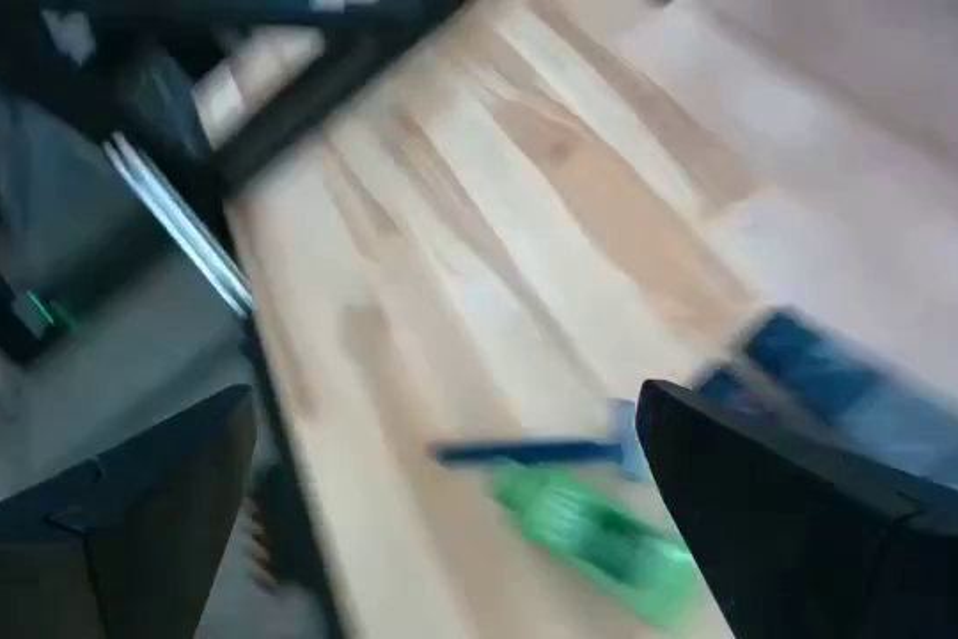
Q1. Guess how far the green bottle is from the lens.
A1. 0.240 metres

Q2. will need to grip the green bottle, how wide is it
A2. 0.033 metres

